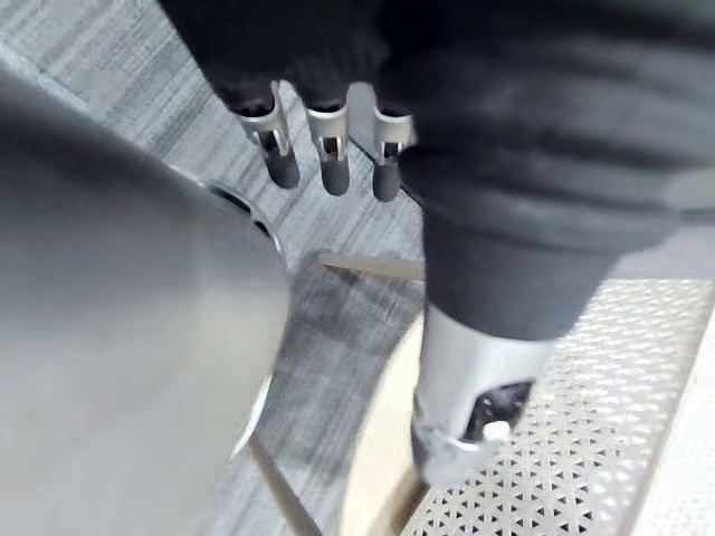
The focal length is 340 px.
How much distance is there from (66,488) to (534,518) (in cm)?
22.9

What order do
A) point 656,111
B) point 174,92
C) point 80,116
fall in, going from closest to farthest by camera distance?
point 656,111
point 80,116
point 174,92

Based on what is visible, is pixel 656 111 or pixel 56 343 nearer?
pixel 656 111

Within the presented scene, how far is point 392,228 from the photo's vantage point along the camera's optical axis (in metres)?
0.690

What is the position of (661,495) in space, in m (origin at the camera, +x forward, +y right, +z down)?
(0.181, 0.161, 0.118)

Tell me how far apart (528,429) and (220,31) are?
0.275 metres

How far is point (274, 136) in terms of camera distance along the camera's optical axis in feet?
0.461

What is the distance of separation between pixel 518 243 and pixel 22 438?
0.361ft

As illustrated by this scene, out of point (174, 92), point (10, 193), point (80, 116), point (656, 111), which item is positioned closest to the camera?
point (656, 111)

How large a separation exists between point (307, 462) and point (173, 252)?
604 millimetres

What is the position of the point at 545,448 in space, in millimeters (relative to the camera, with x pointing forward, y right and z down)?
(226, 120, 114)

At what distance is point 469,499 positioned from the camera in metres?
0.226

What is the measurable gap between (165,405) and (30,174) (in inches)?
2.92

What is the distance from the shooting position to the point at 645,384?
8.94 inches

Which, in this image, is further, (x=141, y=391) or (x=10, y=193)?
(x=141, y=391)

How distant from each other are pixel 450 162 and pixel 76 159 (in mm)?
95

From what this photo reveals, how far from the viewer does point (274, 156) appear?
0.505 ft

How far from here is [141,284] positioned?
99 millimetres

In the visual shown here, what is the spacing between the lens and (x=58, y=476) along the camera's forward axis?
0.082 metres

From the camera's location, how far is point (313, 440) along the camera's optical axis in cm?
61.4

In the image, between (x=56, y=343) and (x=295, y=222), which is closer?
(x=56, y=343)

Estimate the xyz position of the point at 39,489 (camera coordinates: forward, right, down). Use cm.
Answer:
(7.8, -7.7, 5.0)

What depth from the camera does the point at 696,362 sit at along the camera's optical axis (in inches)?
8.78
